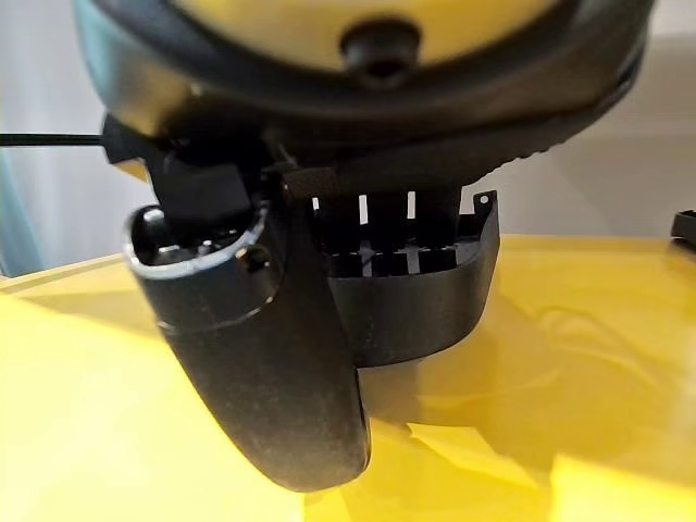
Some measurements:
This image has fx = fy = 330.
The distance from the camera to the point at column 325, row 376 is 2.6 in.
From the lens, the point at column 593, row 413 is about 4.9 in away.
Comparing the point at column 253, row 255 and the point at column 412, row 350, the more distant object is the point at column 412, row 350.
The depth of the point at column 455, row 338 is 5.1 in.
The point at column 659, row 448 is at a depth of 4.1 in.
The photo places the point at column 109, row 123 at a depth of 2.4 in.
